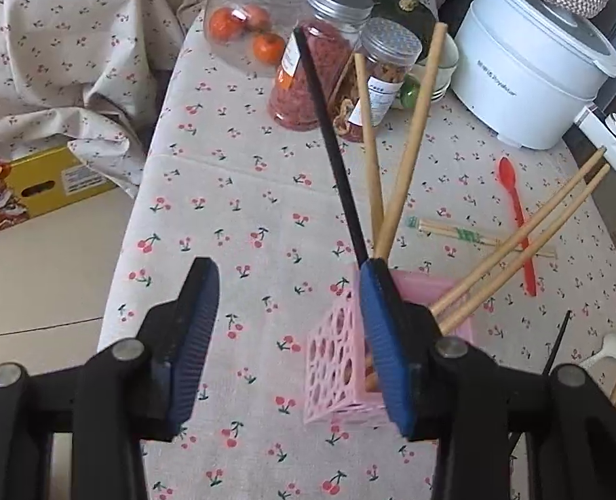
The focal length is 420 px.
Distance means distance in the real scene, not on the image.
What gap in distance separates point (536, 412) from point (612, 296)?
0.48 meters

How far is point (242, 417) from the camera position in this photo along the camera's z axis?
0.26 metres

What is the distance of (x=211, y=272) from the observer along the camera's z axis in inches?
4.59

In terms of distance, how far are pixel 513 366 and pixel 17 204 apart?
2.197 feet

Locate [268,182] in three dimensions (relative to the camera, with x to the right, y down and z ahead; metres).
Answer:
(-0.034, -0.058, 0.357)

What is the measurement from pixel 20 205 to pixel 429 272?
574mm

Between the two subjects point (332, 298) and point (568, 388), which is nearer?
point (568, 388)

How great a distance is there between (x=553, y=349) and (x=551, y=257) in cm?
11.9

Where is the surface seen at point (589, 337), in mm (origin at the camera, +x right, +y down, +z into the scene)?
(304, 111, 376)

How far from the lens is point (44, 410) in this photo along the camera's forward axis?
68 millimetres

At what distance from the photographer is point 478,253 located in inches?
15.45

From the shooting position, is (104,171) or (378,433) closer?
(378,433)

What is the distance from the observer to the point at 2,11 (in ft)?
1.04

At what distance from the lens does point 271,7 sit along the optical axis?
37.3 centimetres

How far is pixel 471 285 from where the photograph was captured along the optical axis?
0.23 metres

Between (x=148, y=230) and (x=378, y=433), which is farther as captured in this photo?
(x=148, y=230)

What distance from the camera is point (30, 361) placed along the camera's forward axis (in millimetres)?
476

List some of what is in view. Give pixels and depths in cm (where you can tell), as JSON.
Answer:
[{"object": "pink lattice holder", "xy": [339, 363], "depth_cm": 21.9}, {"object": "white pot", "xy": [529, 78], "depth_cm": 41.7}, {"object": "black chopstick", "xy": [329, 139]}]
